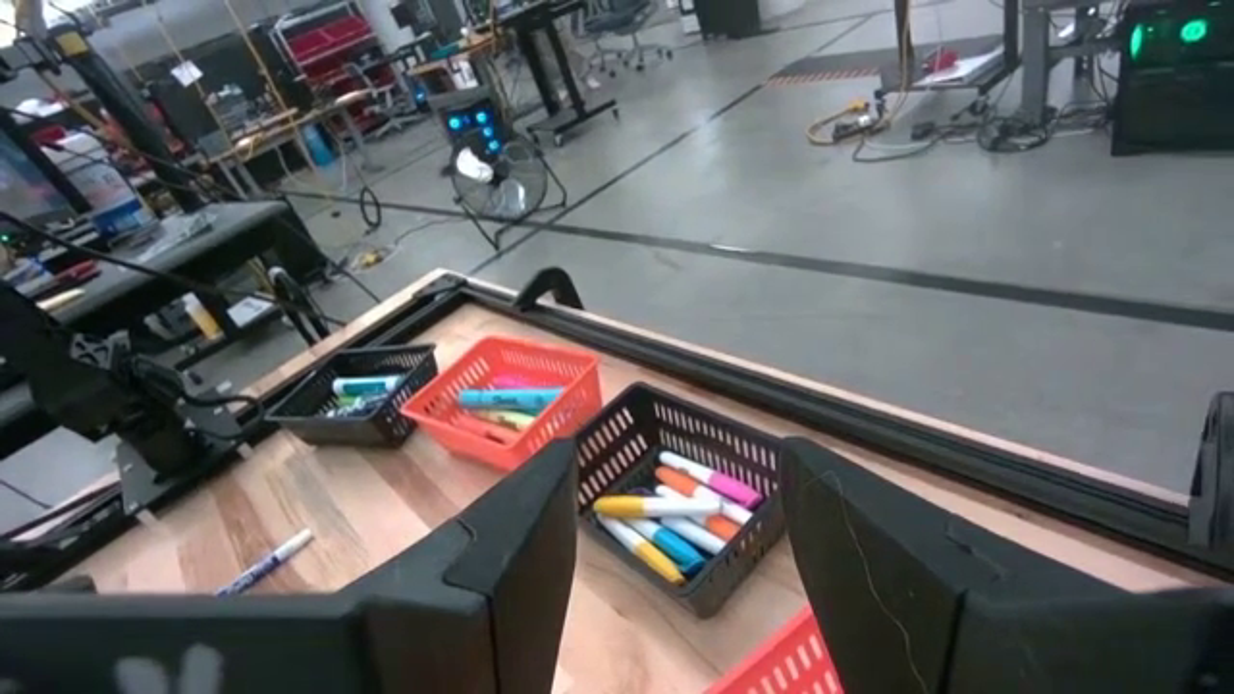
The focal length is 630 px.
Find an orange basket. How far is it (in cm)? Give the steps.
Location: (550, 367)
Edges: (450, 450), (570, 350)
Apparent size = √((570 - 450)² + (450 - 350)²) = 156 px
Real size ≈ 13.0 cm
Depth = focal length × real size / apparent size = 630 × 13.0 / 156 = 52.5 cm
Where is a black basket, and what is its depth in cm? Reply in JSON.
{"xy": [648, 423], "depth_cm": 46.0}
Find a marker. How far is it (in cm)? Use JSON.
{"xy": [718, 480], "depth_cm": 41.0}
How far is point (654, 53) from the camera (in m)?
5.628
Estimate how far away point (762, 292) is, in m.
2.231
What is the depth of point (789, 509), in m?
0.101
